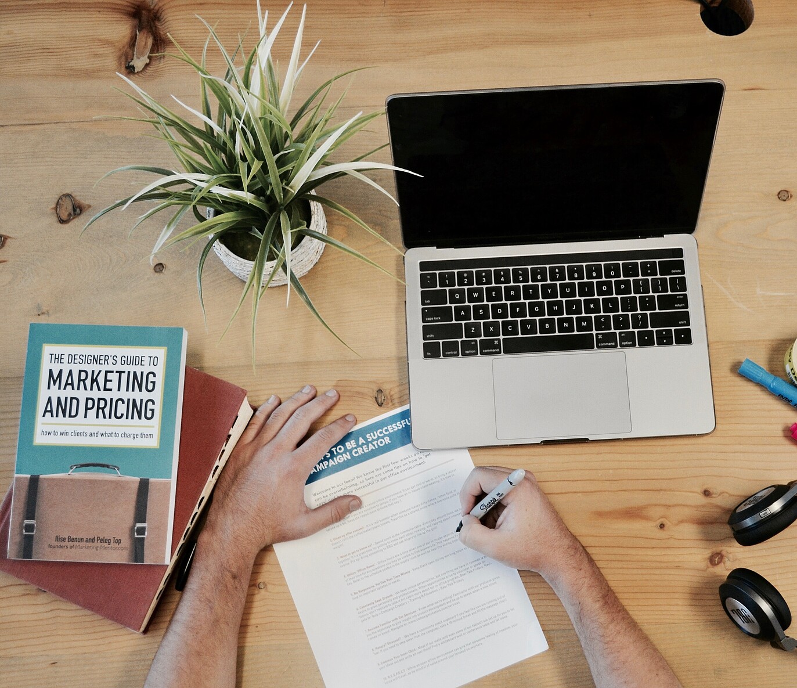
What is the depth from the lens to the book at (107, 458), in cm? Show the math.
Edges: (97, 325), (97, 561)
Physical size parallel to the image plane: about 30.3 cm
Size in the image = 561 - 325 = 236 px
Focal length: about 670 px
Depth = focal length * physical size / size in the image = 670 * 30.3 / 236 = 86.0 cm
